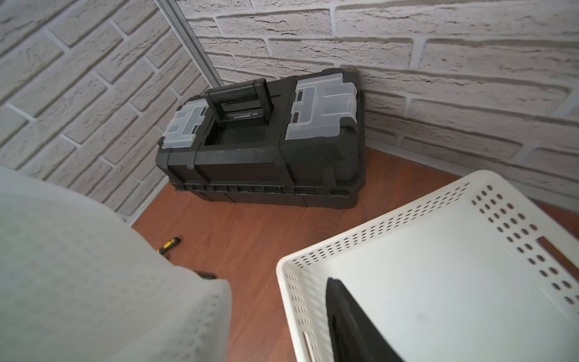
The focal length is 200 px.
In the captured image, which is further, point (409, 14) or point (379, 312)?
point (379, 312)

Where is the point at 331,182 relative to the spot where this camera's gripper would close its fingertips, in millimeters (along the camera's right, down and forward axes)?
(79, -44, 217)

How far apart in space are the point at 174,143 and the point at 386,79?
0.423 meters

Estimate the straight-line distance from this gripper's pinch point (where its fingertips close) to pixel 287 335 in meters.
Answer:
0.315

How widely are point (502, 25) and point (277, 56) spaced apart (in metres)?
0.381

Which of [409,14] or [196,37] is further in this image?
[196,37]

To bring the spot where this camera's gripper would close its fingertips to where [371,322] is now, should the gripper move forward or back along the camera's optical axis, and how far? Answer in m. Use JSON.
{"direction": "back", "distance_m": 0.027}

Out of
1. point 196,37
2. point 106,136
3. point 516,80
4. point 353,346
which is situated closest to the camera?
point 353,346

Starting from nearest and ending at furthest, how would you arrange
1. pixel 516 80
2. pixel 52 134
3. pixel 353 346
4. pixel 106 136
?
pixel 353 346 → pixel 516 80 → pixel 52 134 → pixel 106 136

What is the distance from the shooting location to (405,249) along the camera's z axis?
1.107ft

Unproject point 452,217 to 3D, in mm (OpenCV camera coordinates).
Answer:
(287, 61, 335)

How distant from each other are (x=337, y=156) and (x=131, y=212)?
2.344 feet

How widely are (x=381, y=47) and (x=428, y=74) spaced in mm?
83

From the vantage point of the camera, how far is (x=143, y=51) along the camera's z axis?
56.2cm

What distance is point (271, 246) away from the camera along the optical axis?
42.3cm

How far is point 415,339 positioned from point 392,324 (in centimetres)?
3.0

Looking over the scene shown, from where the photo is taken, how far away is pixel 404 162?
420 mm

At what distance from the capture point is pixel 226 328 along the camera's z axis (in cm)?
9.1

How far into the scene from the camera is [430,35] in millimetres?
280

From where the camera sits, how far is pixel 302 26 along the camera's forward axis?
1.266ft

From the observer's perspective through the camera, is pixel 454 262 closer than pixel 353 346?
No

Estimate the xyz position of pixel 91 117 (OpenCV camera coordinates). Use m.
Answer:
(-0.490, -0.145, 0.529)

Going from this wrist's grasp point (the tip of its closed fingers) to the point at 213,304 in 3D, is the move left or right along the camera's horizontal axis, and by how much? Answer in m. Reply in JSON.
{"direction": "left", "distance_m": 0.026}

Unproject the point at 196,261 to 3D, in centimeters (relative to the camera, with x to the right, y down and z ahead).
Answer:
(-19.2, 18.0, 46.9)

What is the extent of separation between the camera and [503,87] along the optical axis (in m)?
0.274

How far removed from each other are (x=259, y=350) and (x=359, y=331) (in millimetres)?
366

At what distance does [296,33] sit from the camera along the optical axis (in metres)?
0.408
